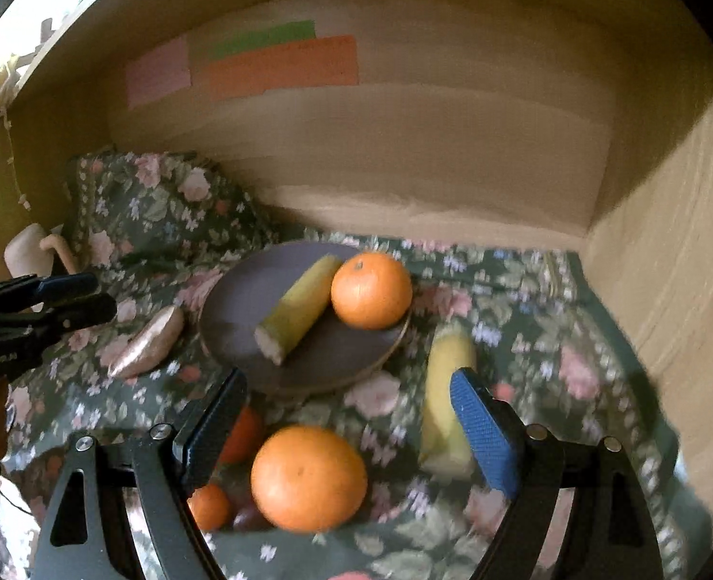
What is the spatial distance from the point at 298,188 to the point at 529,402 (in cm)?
36.4

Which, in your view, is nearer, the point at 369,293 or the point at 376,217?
the point at 369,293

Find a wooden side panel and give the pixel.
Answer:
(667, 265)

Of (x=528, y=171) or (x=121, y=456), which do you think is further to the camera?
(x=528, y=171)

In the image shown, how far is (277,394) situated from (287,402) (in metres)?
0.01

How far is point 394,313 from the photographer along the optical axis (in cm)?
23.1

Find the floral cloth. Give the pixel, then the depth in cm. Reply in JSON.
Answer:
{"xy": [523, 323], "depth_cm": 25.9}

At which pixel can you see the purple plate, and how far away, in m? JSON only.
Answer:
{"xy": [241, 308], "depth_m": 0.272}

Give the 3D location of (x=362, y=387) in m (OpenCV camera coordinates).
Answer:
(0.005, 0.073, 0.215)

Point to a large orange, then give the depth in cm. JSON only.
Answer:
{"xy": [309, 479], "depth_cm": 12.0}

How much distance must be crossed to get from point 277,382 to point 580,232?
40.4 centimetres

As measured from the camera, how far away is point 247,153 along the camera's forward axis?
35.8 centimetres

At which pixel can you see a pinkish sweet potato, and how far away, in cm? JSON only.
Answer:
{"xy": [147, 342], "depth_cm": 21.7}

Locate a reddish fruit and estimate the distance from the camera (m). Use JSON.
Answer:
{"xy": [243, 433], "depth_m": 0.152}

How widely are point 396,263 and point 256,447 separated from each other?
173 millimetres

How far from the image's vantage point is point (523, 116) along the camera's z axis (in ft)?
0.82

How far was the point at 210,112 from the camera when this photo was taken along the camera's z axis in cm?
32.3

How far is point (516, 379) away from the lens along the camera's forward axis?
0.701 ft

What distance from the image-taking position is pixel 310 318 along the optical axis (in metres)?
0.24

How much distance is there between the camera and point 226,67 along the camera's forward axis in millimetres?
276

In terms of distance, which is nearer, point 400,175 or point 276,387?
point 276,387

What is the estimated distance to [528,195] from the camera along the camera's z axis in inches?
12.13

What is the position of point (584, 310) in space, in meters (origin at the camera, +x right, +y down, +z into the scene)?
(0.271, 0.023, 0.273)
